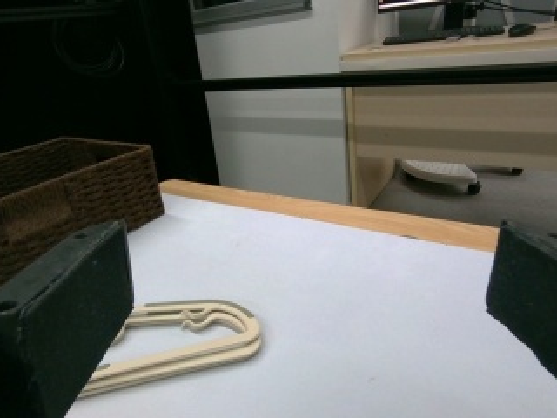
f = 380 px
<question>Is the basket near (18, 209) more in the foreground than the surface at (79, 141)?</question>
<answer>Yes</answer>
